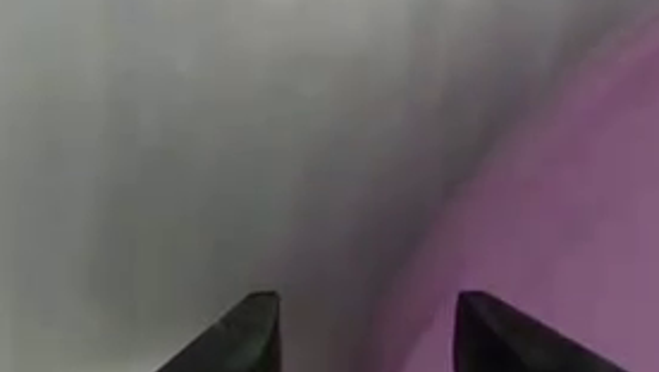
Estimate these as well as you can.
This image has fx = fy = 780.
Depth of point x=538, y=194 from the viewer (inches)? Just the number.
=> 4.8
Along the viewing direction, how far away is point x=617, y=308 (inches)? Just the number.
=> 5.3
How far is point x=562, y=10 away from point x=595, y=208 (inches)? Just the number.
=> 1.3
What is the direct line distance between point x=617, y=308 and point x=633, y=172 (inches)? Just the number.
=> 1.0
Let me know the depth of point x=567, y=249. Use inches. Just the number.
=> 5.0
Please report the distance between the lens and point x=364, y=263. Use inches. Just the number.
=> 4.7
